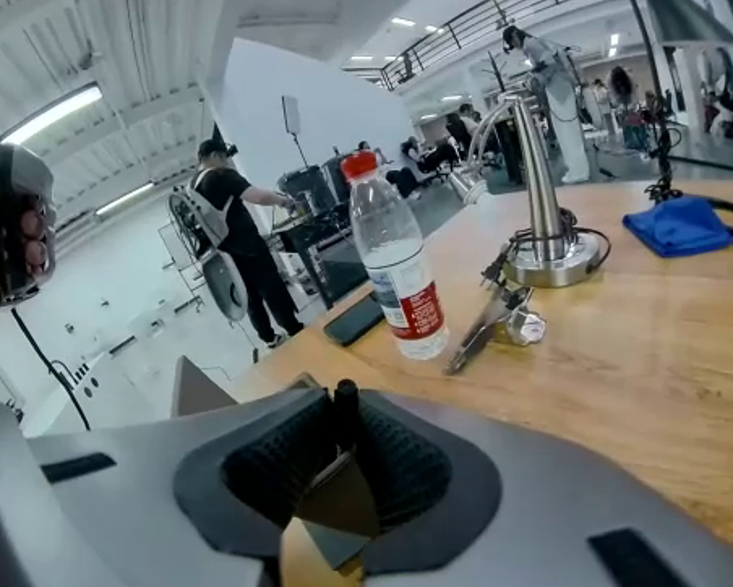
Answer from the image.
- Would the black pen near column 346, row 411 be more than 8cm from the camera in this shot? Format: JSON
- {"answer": true}
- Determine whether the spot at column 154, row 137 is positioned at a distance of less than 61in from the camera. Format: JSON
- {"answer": false}
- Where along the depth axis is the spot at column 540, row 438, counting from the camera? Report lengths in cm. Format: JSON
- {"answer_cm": 6.4}
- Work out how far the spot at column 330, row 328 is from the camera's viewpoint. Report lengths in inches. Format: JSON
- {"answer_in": 15.7}
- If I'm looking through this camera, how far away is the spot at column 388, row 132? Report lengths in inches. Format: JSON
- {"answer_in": 144.0}
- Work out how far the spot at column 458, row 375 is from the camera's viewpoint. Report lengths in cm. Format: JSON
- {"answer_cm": 24.3}
